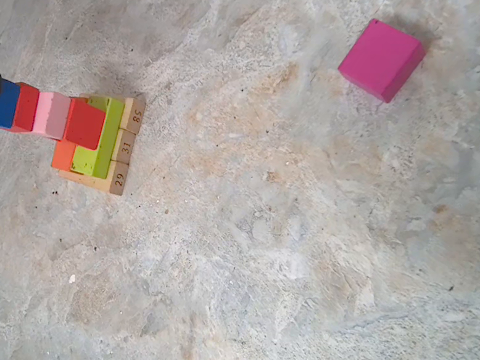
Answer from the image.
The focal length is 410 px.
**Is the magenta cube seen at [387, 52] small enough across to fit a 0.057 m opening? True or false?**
True

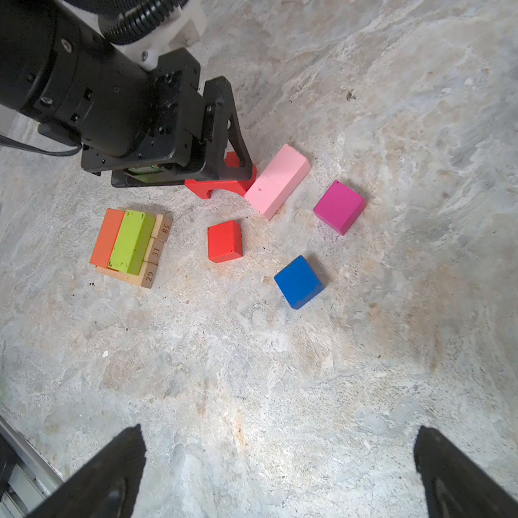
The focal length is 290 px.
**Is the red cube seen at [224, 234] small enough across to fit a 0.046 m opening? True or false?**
True

